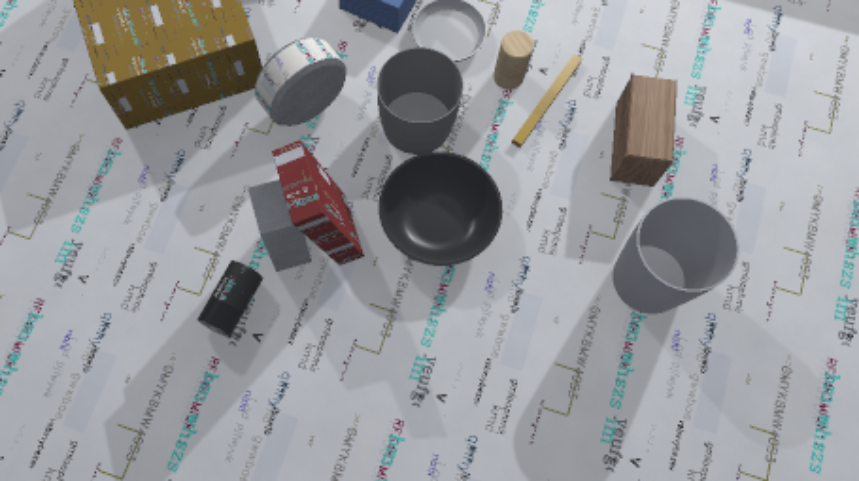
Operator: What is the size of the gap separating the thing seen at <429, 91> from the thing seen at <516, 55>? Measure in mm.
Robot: 52 millimetres.
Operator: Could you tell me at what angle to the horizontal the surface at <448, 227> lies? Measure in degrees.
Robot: 0 deg.
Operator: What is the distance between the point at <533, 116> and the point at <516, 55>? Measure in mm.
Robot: 64 millimetres.
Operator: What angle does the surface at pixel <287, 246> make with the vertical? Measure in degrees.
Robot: 0 deg.
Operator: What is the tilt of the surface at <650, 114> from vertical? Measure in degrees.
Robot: 90 deg.
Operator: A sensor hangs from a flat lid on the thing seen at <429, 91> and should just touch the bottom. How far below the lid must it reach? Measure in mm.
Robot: 68 millimetres.
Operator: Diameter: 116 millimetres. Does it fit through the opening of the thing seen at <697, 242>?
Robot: No.
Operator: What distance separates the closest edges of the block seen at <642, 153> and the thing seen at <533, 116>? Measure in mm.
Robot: 52 millimetres.
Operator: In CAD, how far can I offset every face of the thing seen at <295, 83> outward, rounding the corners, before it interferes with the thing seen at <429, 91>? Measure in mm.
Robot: 36 millimetres.
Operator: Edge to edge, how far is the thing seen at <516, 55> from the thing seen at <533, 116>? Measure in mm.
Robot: 26 millimetres.
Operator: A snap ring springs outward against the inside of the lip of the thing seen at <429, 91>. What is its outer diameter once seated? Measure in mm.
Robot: 75 millimetres.
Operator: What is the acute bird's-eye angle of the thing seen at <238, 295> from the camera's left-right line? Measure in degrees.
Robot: 65 deg.
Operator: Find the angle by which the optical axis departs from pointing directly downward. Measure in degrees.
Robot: 21 deg.
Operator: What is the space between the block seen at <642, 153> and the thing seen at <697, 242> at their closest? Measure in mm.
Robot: 54 millimetres.
